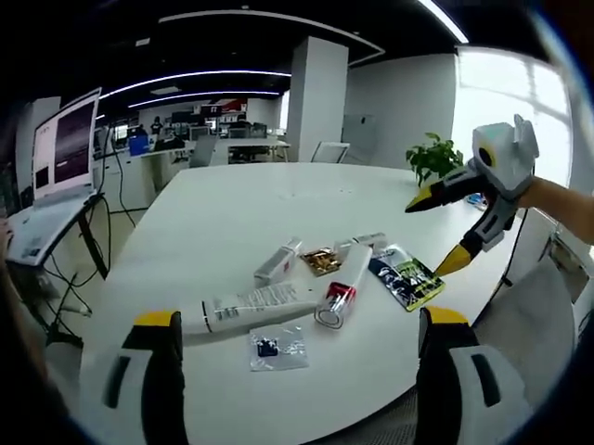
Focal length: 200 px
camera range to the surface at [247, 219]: 0.480 m.
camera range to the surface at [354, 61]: 2.826 m.
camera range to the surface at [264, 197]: 0.624 m.
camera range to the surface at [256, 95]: 4.977 m.
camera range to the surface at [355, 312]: 0.252 m.
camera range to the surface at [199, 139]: 1.847 m.
